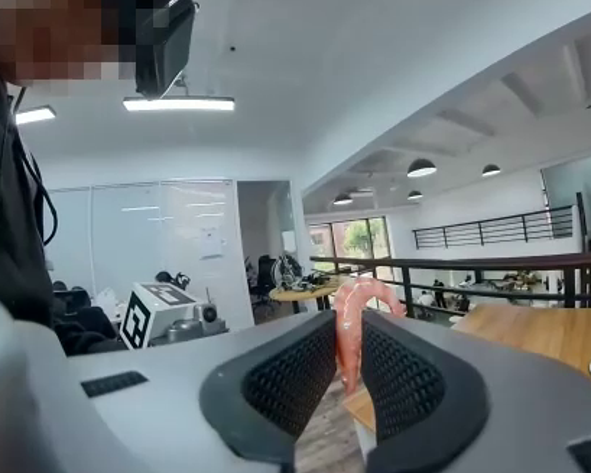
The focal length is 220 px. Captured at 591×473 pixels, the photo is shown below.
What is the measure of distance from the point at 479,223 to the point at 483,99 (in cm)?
319.9

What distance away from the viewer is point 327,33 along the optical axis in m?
1.495

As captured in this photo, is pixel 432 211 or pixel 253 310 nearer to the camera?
pixel 253 310

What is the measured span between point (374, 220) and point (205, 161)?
523.9cm

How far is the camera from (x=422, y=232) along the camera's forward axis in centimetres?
604.6

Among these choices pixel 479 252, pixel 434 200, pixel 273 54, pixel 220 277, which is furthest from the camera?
pixel 434 200

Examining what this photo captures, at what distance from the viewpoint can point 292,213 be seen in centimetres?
277.0

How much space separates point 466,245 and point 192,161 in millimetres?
6229

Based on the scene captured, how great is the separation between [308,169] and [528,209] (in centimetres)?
489.6

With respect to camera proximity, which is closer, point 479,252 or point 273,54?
point 273,54

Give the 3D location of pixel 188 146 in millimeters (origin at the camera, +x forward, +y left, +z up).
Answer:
(2432, 1293, 1011)

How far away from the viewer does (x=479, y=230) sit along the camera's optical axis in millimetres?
4253

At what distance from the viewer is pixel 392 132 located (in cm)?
125.1

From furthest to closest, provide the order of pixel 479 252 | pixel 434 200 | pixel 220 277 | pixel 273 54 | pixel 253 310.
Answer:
pixel 434 200 → pixel 479 252 → pixel 253 310 → pixel 220 277 → pixel 273 54

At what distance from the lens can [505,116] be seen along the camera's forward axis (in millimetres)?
2555

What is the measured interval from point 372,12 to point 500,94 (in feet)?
9.324

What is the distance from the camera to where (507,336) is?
0.549 metres

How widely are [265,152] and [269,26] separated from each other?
143.7 centimetres

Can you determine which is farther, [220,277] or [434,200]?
[434,200]

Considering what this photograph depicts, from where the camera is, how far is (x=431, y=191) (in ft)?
17.406

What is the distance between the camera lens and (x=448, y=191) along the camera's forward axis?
195.22 inches

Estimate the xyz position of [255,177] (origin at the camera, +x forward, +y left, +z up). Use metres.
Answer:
(2.647, 0.507, 0.710)

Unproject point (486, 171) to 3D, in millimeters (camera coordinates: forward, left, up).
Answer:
(3045, -3603, 1220)
